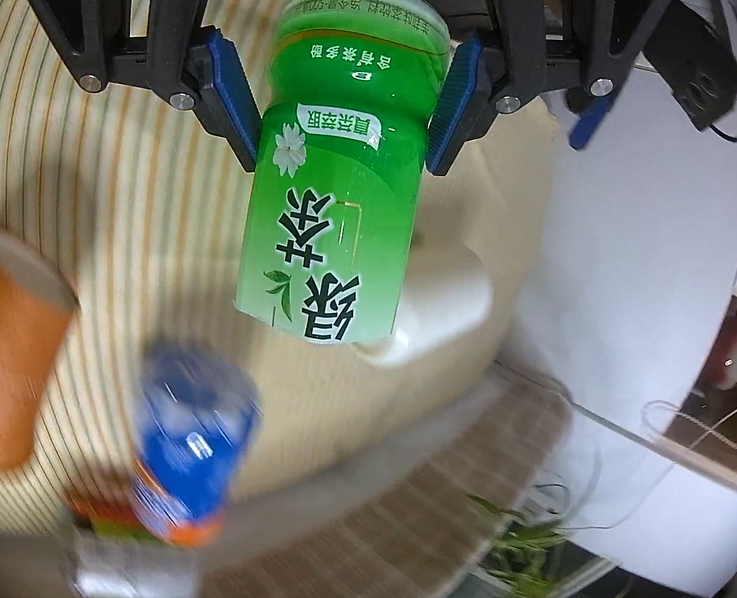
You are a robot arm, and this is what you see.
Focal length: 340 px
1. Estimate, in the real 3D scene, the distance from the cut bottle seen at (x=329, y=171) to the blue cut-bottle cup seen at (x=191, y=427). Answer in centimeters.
11.7
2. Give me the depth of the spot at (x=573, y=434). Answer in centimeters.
52.4
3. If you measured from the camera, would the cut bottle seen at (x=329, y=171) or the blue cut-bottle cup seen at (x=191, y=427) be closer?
cut bottle
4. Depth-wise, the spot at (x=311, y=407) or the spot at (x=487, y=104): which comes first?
spot at (x=487, y=104)
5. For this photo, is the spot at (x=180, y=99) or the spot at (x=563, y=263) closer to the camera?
spot at (x=180, y=99)
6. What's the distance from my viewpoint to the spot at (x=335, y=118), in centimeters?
7.8
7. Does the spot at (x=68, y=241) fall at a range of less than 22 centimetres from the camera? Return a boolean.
true
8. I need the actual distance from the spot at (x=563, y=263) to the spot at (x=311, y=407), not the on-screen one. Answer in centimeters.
49.1
